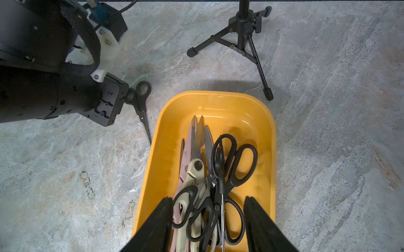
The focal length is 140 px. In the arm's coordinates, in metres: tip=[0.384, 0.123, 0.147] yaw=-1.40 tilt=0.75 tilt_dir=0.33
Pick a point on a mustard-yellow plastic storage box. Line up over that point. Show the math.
Mustard-yellow plastic storage box: pixel (161, 122)
Where the gripper would land: (217, 184)
Offset right in the image ≈ -0.078 m
Offset up in the image ≈ 0.082 m
Image right, in the arm's axes = (cos(yaw), sin(yaw)) = (cos(-1.40), sin(-1.40)) = (0.170, -0.985)
Image up, in the arm's axes = (-sin(yaw), cos(yaw)) = (0.985, 0.170)
Move = offset right * image right + offset up * image up = -0.078 * (0.170, -0.985) + 0.082 * (0.985, 0.170) = (0.068, 0.091) m
Goal = tip + move = (0.384, 0.123) + (0.068, 0.091) = (0.452, 0.214) m
Length of the move = sqrt(0.068^2 + 0.091^2) = 0.114 m
Lined up before moving (within 0.02 m)? 0.114 >= 0.02, so no
